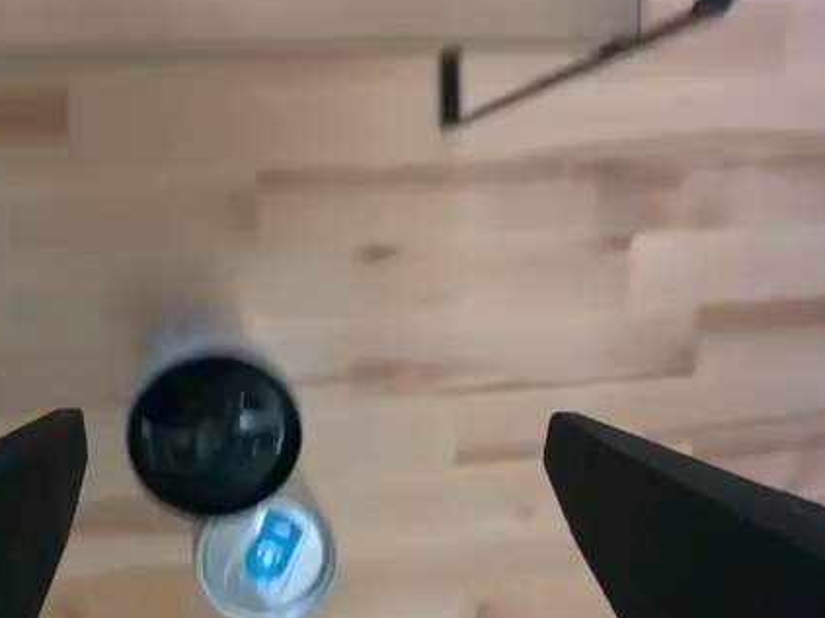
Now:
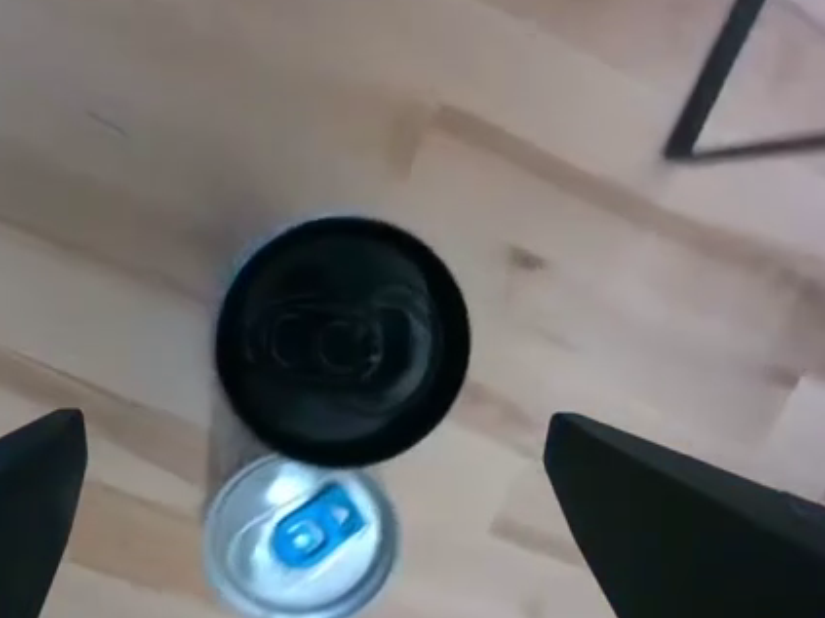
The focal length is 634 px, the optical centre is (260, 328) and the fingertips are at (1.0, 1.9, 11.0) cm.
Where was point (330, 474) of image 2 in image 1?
[263, 506]
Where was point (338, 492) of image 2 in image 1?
[275, 514]
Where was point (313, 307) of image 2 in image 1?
[190, 422]
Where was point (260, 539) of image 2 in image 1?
[241, 569]
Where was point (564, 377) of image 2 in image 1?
[458, 324]
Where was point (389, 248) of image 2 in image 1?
[227, 369]
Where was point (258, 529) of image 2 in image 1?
[237, 564]
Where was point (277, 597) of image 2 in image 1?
[281, 601]
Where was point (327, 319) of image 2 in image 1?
[202, 422]
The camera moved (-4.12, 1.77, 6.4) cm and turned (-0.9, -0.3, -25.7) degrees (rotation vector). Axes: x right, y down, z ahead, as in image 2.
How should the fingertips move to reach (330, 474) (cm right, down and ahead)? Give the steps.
Same point in image 1: (263, 506)
Lens distortion: small
With the camera's turn undone = (263, 506) rotated by (0.9, 0.3, 25.7) degrees = (191, 480)
Disparity in x = 191 - 330 = -139 px
Pixels from centre = 191 - 260 = -69 px
Depth = (focal length · move right - pixels from centre · move ahead) / disparity = (634 · (-4.12) - (-69) · 6.4) / (-139) = (-2612.08 - (-441.6)) / (-139) = -2170.48 / (-139) = 15.6 cm
Right of the camera = (x - centre x) · depth / focal length = (330 - 260) · 15.6 / 634 = 1.7 cm
Down from the camera = (y - centre y) · depth / focal length = (474 - 328) · 15.6 / 634 = 3.6 cm
Offset = (right, down, depth) - fingertips = (1.7, 3.6, 15.6) - (1.0, 1.9, 11.0) = (0.7, 1.7, 4.6) cm
If I closed now, would that point be between the fingertips? no
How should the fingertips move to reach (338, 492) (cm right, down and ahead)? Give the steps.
Same point in image 1: (275, 514)
Lens distortion: small
With the camera's turn undone = (275, 514) rotated by (0.9, 0.3, 25.7) degrees = (199, 492)
Disparity in x = 199 - 338 = -139 px
Pixels from centre = 199 - 260 = -61 px
Depth = (focal length · move right - pixels from centre · move ahead) / disparity = (634 · (-4.12) - (-61) · 6.4) / (-139) = (-2612.08 - (-390.4)) / (-139) = -2221.68 / (-139) = 16.0 cm
Right of the camera = (x - centre x) · depth / focal length = (338 - 260) · 16.0 / 634 = 2.0 cm
Down from the camera = (y - centre y) · depth / focal length = (492 - 328) · 16.0 / 634 = 4.1 cm
Offset = (right, down, depth) - fingertips = (2.0, 4.1, 16.0) - (1.0, 1.9, 11.0) = (1.0, 2.2, 5.0) cm
If I closed now, would that point be between the fingertips? no
